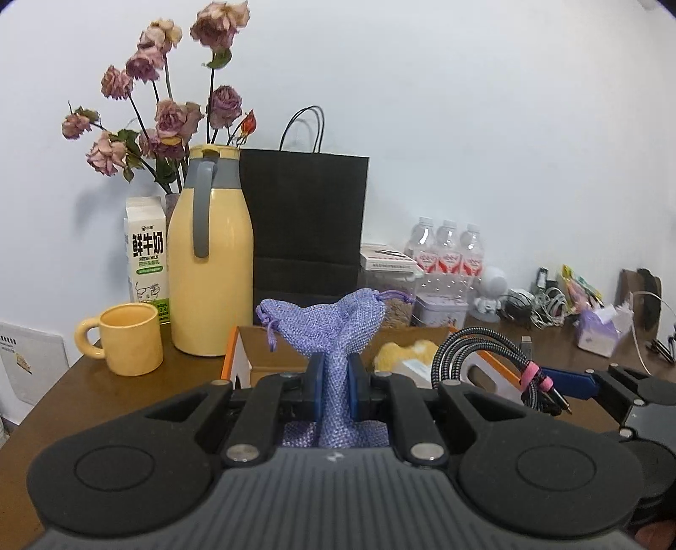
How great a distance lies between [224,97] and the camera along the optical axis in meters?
0.413

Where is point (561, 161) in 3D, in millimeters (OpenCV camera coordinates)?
(653, -350, 693)

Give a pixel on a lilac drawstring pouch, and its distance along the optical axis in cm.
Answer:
[325,325], 16.3 cm

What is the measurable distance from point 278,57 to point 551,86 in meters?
0.765

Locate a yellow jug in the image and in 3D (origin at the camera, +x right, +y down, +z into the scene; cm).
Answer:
(213, 262), at (-16.8, -2.8, 41.1)

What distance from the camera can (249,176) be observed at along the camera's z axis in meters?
0.531

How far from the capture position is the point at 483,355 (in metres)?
0.386

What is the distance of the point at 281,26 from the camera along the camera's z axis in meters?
0.527

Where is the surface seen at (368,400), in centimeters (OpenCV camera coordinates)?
(1.0, 3.7, 9.5)

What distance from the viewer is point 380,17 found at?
543 mm

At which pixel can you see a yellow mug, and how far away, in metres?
[126,339], 0.343 metres

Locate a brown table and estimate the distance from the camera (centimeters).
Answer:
(105, 393), 30.9 centimeters

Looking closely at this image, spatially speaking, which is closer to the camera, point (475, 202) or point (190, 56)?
point (190, 56)

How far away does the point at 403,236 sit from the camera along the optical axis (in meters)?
0.702

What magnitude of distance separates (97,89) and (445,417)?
0.905m

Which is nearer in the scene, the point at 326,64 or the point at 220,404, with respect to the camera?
the point at 220,404

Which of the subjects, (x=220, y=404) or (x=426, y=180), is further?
(x=426, y=180)

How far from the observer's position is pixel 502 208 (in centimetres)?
71.2

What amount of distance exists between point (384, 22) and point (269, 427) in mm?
813

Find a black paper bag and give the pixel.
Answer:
[308, 224]

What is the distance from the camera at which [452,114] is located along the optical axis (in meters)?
0.632

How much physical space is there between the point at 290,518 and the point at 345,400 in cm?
8.3
